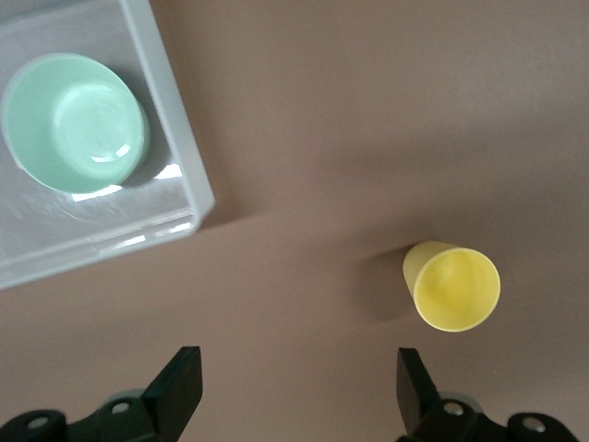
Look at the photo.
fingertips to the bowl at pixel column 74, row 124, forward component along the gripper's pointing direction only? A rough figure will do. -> 0.23 m
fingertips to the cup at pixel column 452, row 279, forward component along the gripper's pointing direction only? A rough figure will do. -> 0.25 m
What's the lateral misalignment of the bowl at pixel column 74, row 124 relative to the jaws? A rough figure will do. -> 0.24 m to the left
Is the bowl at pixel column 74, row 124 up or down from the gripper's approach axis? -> up
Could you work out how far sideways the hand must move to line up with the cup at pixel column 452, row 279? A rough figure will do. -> 0.15 m to the right
